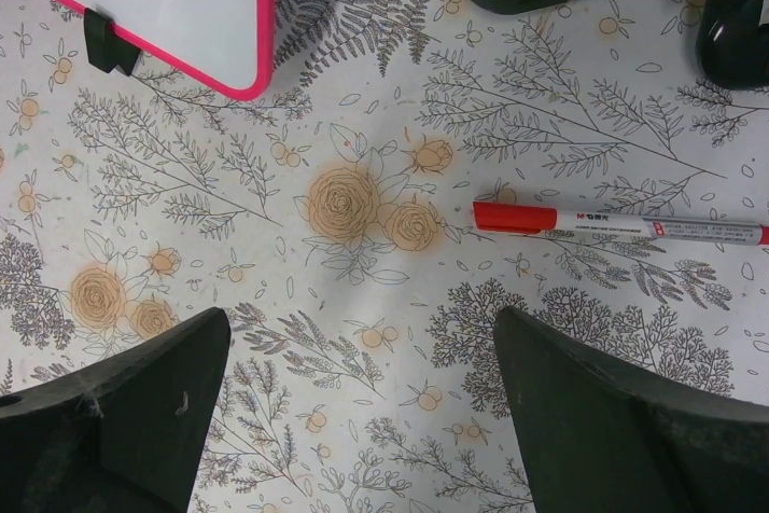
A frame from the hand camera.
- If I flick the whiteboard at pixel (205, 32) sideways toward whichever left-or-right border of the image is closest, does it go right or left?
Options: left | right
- left
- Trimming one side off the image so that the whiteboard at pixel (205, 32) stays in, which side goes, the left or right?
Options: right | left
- right
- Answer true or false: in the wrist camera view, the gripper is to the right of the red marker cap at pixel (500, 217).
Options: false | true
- false
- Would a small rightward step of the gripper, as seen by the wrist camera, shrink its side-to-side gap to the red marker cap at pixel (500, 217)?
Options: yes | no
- yes
